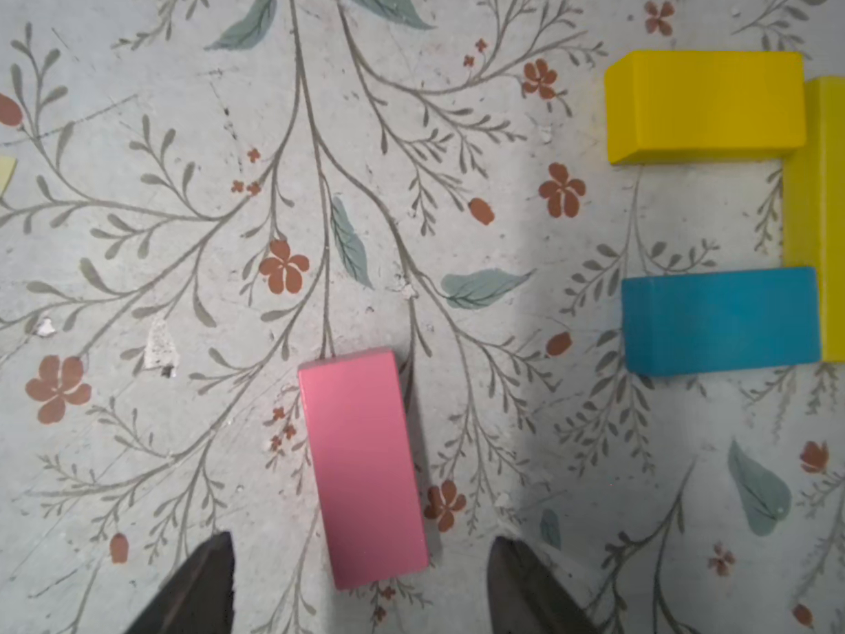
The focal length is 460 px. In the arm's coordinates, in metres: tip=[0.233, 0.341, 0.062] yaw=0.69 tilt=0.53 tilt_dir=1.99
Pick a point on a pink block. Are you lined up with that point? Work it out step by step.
Pink block: pixel (362, 469)
Where the gripper would land: (352, 497)
Gap right in the image ≈ 0.002 m
Gap up in the image ≈ 0.007 m
Image right, in the arm's axes = (cos(yaw), sin(yaw)) = (cos(0.69), sin(0.69)) = (0.771, 0.637)
Image up, in the arm's axes = (-sin(yaw), cos(yaw)) = (-0.637, 0.771)
Move = gap right × image right + gap up × image up = 0.002 × (0.771, 0.637) + 0.007 × (-0.637, 0.771) = (-0.003, 0.007) m
New position = tip + move = (0.233, 0.341) + (-0.003, 0.007) = (0.230, 0.348) m
Distance to move = √((-0.003)² + 0.007²) = 0.008 m
Lined up (within 0.02 m)? 0.008 < 0.02, so yes
